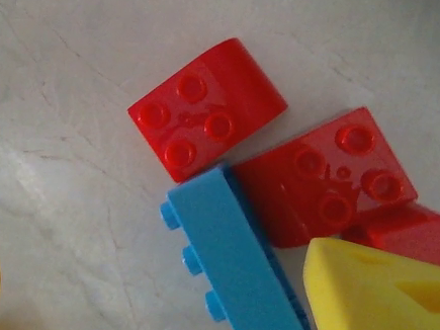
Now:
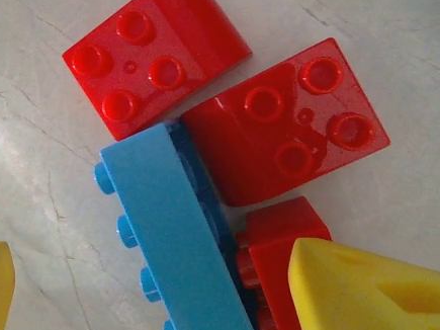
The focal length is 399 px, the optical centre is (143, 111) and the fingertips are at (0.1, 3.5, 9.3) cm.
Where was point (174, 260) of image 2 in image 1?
[234, 285]
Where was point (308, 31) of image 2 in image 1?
[335, 87]
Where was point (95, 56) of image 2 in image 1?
[158, 111]
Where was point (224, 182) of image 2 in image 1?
[272, 223]
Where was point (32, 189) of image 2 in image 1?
[94, 223]
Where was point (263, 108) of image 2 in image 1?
[308, 166]
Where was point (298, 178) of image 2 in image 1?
[339, 226]
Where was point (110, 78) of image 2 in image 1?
[171, 130]
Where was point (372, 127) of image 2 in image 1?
[402, 183]
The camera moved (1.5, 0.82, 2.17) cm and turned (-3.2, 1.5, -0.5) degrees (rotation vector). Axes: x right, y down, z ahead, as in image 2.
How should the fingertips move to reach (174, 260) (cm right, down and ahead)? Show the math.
Match in image 1: (234, 285)
Lens distortion: small
With the camera's turn undone = (234, 285) rotated by (3.2, -1.5, 0.5) degrees = (220, 259)
Parallax in x = 220 - 174 = 46 px
Pixels from centre = 220 - 143 = 77 px
Depth = (focal length × move right - pixels from centre × move ahead) / parallax = (399 × 1.5 - 77 × 2.17) / 46 = (598.5 - 167.09) / 46 = 431.41 / 46 = 9.4 cm
Right of the camera = (x - centre x) × depth / focal length = (174 - 143) × 9.4 / 399 = 0.7 cm
Down from the camera = (y - centre y) × depth / focal length = (260 - 111) × 9.4 / 399 = 3.5 cm
Offset = (right, down, depth) - fingertips = (0.7, 3.5, 9.4) - (0.1, 3.5, 9.3) = (0.6, 0.0, 0.1) cm
Between the fingers? yes
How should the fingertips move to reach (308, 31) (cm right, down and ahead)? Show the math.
Match in image 1: (335, 87)
Lens distortion: small
With the camera's turn undone = (335, 87) rotated by (3.2, -1.5, 0.5) degrees = (323, 67)
Parallax in y = 67 - 31 = 36 px
Pixels from centre = 67 - 111 = -44 px
Depth = (focal length × move down - pixels from centre × move ahead) / parallax = (399 × 0.82 - (-44) × 2.17) / 36 = (327.18 - (-95.48)) / 36 = 422.66 / 36 = 11.7 cm
Right of the camera = (x - centre x) × depth / focal length = (308 - 143) × 11.7 / 399 = 4.8 cm
Down from the camera = (y - centre y) × depth / focal length = (31 - 111) × 11.7 / 399 = -2.3 cm
Offset = (right, down, depth) - fingertips = (4.8, -2.3, 11.7) - (0.1, 3.5, 9.3) = (4.7, -5.8, 2.4) cm
Between the fingers? no
